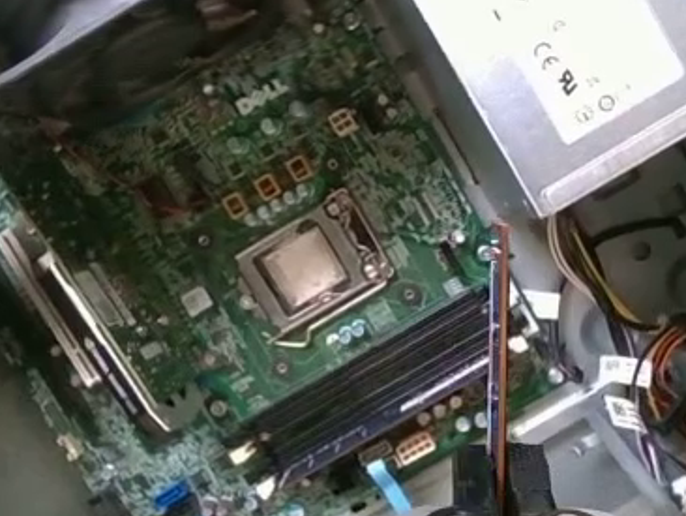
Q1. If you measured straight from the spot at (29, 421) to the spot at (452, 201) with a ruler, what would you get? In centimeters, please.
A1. About 23.9 centimeters

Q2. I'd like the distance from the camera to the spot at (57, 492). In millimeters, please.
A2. About 379 millimeters

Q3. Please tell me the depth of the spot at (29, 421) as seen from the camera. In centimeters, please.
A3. About 39.1 centimeters

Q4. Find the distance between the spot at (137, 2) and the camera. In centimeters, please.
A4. About 23.4 centimeters

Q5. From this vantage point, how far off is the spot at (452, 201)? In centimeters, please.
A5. About 36.8 centimeters

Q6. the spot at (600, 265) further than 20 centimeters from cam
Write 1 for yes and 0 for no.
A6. 1

